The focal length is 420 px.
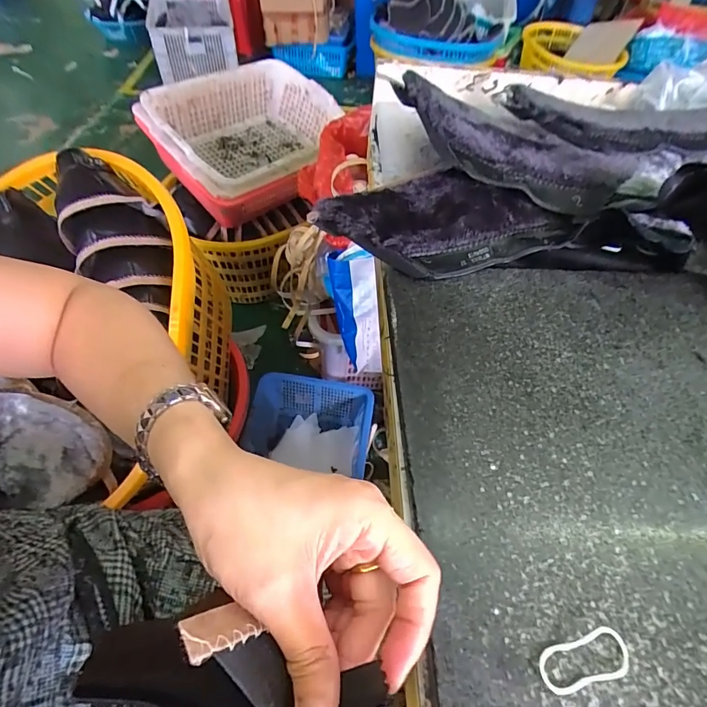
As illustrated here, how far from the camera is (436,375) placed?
0.32m

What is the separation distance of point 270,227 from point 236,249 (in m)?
0.13

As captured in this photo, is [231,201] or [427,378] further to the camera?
[231,201]

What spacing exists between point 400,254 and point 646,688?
0.34 meters

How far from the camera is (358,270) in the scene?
70.5 centimetres

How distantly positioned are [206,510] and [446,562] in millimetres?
149

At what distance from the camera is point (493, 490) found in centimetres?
27.2

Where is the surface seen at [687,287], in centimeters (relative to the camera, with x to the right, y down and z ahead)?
(32.5, -6.5, 40.4)

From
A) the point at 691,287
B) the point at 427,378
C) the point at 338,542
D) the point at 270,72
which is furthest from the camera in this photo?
the point at 270,72

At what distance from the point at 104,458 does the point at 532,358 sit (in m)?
0.57

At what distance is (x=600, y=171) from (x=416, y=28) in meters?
2.46

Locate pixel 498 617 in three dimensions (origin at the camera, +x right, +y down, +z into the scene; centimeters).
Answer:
(8.0, 14.6, 22.9)

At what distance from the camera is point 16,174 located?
74.5cm

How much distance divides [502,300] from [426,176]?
0.15 meters

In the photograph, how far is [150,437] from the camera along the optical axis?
8.31 inches

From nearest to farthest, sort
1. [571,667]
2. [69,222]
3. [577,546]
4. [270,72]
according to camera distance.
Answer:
[571,667] < [577,546] < [69,222] < [270,72]

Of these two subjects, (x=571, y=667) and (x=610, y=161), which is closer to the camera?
(x=571, y=667)

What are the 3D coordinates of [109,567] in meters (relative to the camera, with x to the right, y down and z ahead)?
(-0.193, 0.169, 0.329)

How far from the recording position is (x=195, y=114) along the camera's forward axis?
1.25 meters

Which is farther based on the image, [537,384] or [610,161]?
[610,161]

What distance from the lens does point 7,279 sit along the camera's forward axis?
26.1cm

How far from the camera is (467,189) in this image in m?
0.41

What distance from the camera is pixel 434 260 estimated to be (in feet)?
1.30
